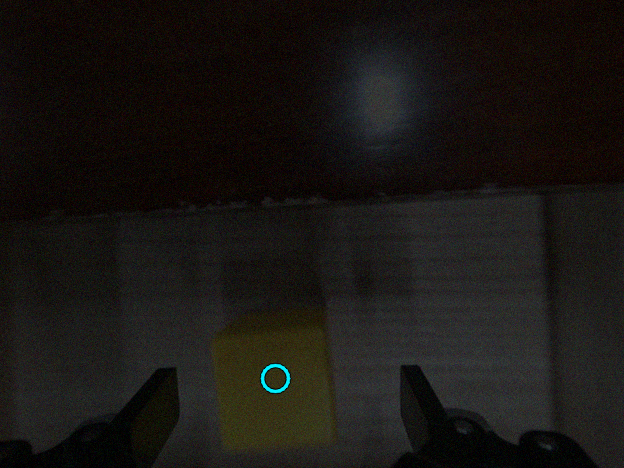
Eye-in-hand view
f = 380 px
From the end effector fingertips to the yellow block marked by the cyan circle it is 1.8 cm.
